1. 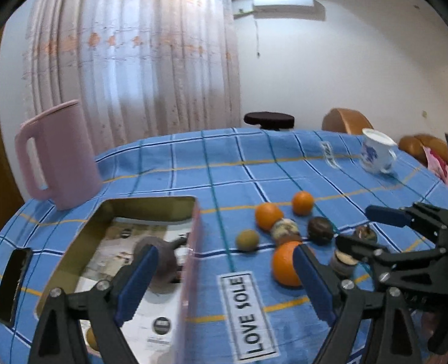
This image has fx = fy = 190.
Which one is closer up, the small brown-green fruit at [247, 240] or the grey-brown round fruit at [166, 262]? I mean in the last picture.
The grey-brown round fruit
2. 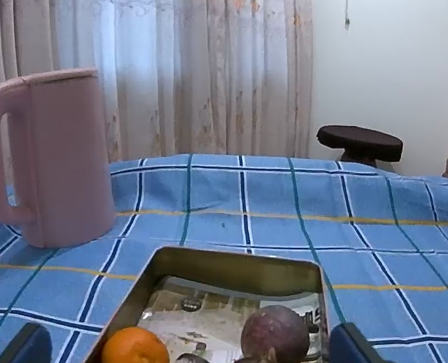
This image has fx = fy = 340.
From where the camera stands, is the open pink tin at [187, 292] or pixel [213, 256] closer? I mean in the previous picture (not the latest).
The open pink tin at [187, 292]
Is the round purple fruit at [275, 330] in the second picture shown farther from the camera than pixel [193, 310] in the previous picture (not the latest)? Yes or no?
Yes
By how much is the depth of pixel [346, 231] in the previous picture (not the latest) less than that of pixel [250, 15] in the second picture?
1.535 m
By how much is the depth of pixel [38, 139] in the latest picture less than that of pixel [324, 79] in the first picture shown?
1.604 m
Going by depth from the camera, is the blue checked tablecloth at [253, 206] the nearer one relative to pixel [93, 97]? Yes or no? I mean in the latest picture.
No
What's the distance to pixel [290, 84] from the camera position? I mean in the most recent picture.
2.265 m
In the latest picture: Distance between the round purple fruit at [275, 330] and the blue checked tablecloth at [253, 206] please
0.281 m
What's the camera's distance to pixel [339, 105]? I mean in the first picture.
2.014 m
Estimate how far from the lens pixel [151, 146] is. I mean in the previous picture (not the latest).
0.424 m
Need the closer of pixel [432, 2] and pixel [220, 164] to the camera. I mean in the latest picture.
Pixel [220, 164]
